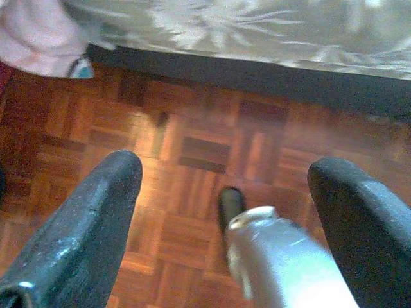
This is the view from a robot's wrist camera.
the parquet floor @ (x=95, y=115) camera range	28.5 in
nearest pick (the point at (x=345, y=42), the point at (x=194, y=235))	the point at (x=345, y=42)
the point at (x=395, y=56) → the point at (x=110, y=131) length	25.4 in
larger camera distance the point at (x=110, y=131) or the point at (x=395, y=56)	the point at (x=110, y=131)
